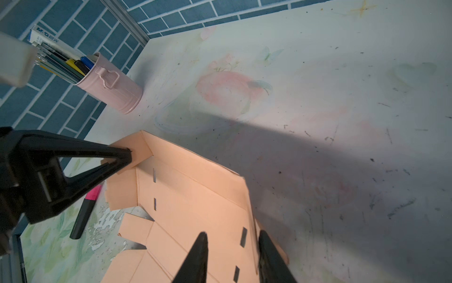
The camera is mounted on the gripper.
If you want to line up with the paper box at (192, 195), is it a left or a right move?
Answer:
Left
How far apart are the fingertips and the marker at (88, 203)?
Answer:
394 millimetres
After going 100 millimetres forward, am I still short of the paper box? Reply YES or NO.
Answer:
NO
